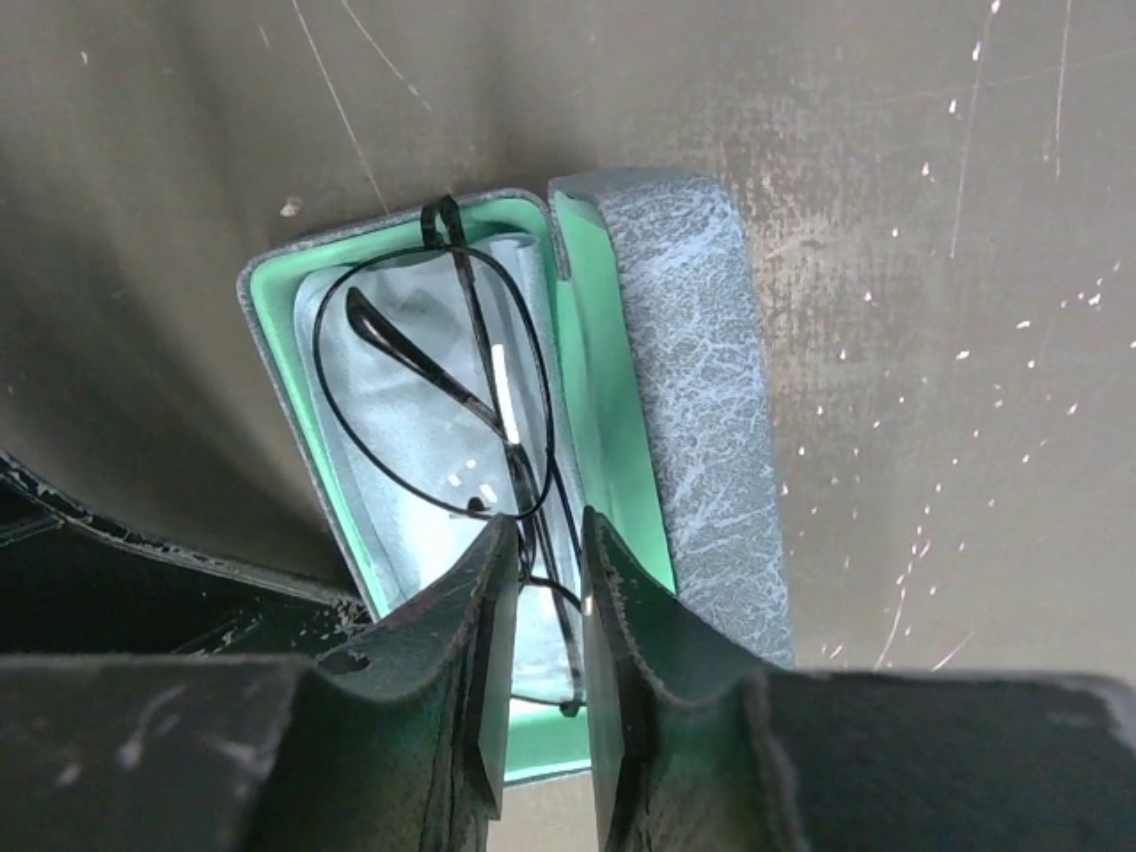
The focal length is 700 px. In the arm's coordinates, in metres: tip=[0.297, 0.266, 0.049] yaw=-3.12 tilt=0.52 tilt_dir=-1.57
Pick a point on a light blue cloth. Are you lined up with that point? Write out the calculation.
Light blue cloth: pixel (432, 442)
Going straight down, the gripper lands at: (550, 475)
Gap right in the image ≈ -0.029 m
Gap up in the image ≈ 0.009 m
Image right, in the arm's axes = (cos(yaw), sin(yaw)) = (cos(-3.12), sin(-3.12)) = (-1.000, -0.022)
Image up, in the arm's axes = (-sin(yaw), cos(yaw)) = (0.022, -1.000)
Move = gap right · image right + gap up · image up = -0.029 · (-1.000, -0.022) + 0.009 · (0.022, -1.000) = (0.029, -0.008) m
New position = tip + move = (0.297, 0.266) + (0.029, -0.008) = (0.326, 0.258) m
Distance to move = √(0.029² + (-0.008)²) = 0.030 m
Lined up (within 0.02 m)? 0.030 ≥ 0.02, so no
